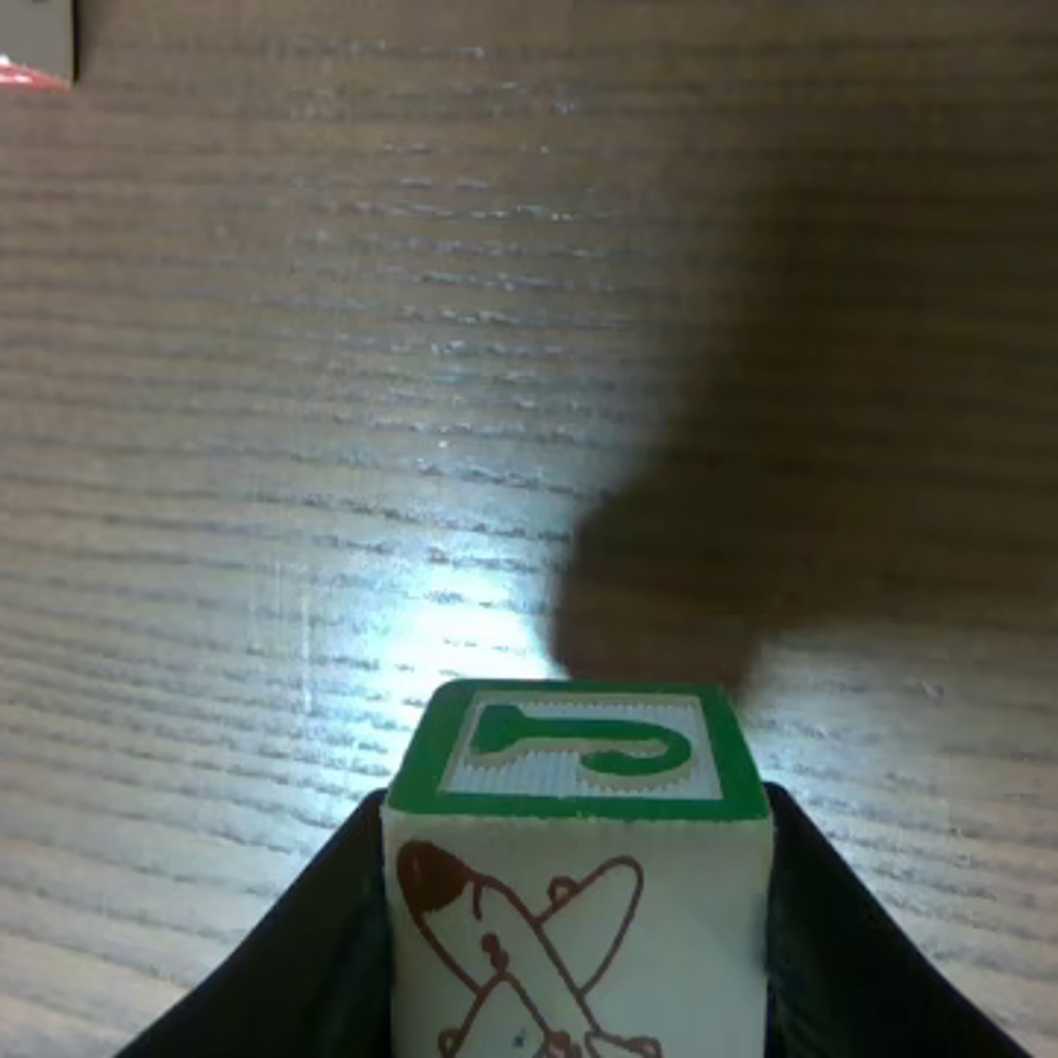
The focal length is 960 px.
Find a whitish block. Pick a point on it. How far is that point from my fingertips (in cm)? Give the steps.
Where the fingertips would meet: at (562, 875), depth ≈ 9.5 cm
Whitish block: at (577, 806), depth ≈ 7.6 cm
Forward = object depth − fingertip depth = 7.6 − 9.5 = -1.9 cm
Right of the fingertips ≈ 0.1 cm
Down from the fingertips ≈ -1.2 cm
Straight-line distance = √(forward² + right² + down²) = √((-1.9)² + 0.1² + (-1.2)²) = 2.2 cm
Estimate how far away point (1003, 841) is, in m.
0.116
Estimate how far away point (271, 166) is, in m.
0.115
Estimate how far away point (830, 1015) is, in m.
0.061
